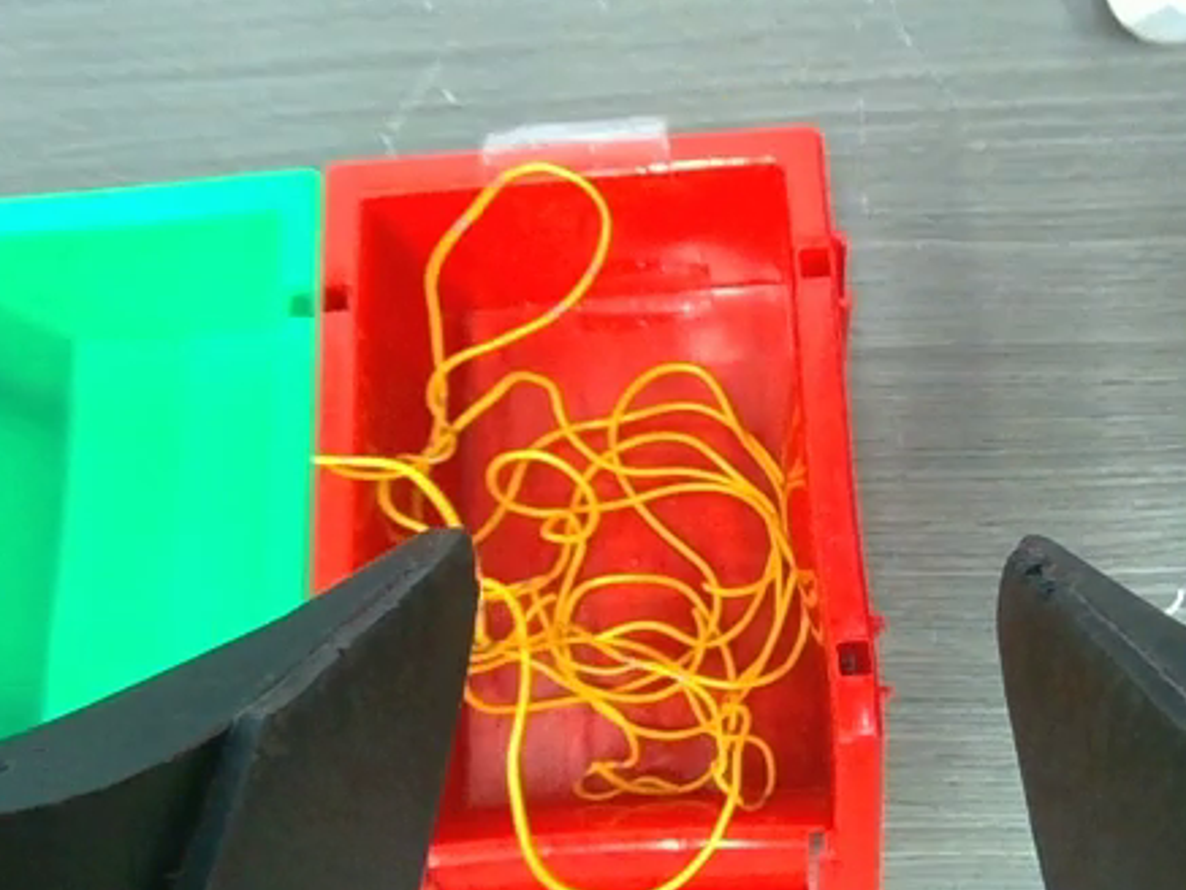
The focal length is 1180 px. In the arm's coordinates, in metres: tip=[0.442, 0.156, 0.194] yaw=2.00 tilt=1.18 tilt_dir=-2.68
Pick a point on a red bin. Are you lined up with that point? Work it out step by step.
Red bin: pixel (647, 880)
Where the gripper would land if lowered vertically: (785, 675)
Offset right in the image: about -0.031 m
Offset up in the image: about -0.049 m
Image right, in the arm's axes = (cos(yaw), sin(yaw)) = (cos(2.00), sin(2.00)) = (-0.416, 0.909)
Image up, in the arm's axes = (-sin(yaw), cos(yaw)) = (-0.909, -0.416)
Move = offset right * image right + offset up * image up = -0.031 * (-0.416, 0.909) + (-0.049) * (-0.909, -0.416) = (0.057, -0.008) m
Target = tip + move = (0.442, 0.156) + (0.057, -0.008) = (0.499, 0.148) m
Length of the move = sqrt(0.057^2 + (-0.008)^2) = 0.058 m
Lined up (within 0.02 m)? 0.058 >= 0.02, so no
